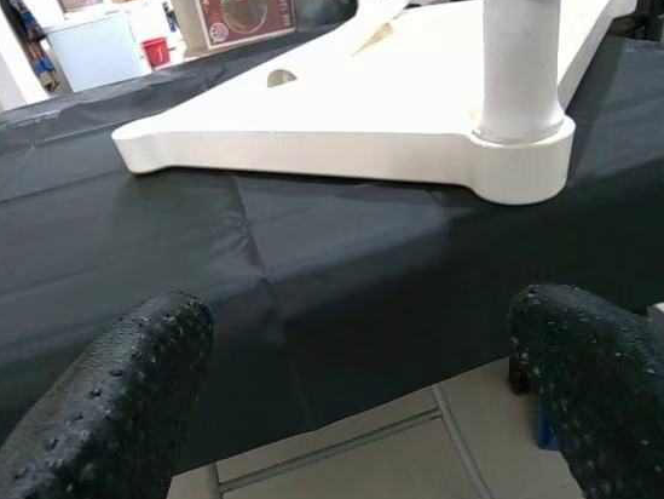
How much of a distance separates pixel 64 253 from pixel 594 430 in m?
0.299

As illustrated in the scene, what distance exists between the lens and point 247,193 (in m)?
0.317

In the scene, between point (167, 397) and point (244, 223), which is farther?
point (244, 223)

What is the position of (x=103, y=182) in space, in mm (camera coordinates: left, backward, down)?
(182, -393, -53)

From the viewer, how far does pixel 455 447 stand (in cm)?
89.2

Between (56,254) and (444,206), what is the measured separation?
22.8cm

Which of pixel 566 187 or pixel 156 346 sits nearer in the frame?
pixel 156 346

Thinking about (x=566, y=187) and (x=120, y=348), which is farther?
(x=566, y=187)

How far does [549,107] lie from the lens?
22.8 centimetres

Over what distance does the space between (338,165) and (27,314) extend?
183 millimetres

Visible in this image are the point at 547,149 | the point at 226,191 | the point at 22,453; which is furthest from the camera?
the point at 226,191

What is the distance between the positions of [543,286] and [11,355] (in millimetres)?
232

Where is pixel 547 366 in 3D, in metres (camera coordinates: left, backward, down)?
(-0.038, -0.087, 0.021)

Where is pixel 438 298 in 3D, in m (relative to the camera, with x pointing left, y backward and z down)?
(-0.051, -0.236, 0.023)

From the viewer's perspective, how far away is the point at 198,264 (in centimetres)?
25.5

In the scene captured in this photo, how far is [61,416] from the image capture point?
0.060 metres

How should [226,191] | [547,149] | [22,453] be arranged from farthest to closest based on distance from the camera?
[226,191], [547,149], [22,453]

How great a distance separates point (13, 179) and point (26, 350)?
0.275 metres

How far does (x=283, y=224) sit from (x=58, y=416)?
21.3 centimetres

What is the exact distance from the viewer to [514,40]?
8.34 inches

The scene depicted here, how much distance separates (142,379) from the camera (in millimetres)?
70

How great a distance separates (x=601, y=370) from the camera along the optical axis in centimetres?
7.3

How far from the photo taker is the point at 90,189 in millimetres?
385
